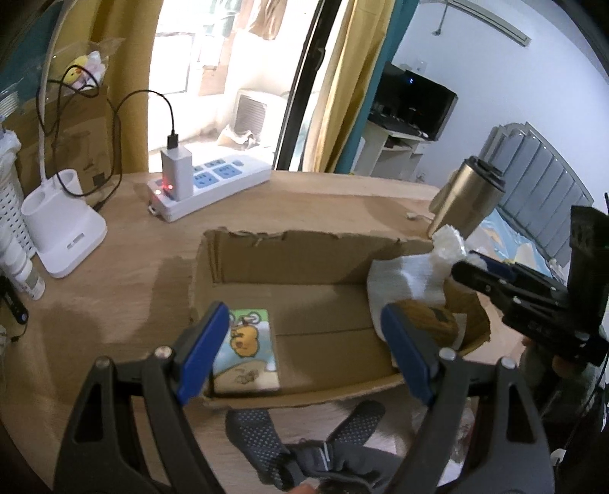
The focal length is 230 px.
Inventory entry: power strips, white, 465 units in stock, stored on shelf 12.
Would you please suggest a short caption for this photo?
Robot grippers over a cluttered wooden table
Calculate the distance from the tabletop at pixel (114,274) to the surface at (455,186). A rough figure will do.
471 mm
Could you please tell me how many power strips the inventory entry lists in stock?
The entry lists 465 units in stock.
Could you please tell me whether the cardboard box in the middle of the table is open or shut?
The cardboard box is open at the top.
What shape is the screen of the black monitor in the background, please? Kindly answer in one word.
Rectangular
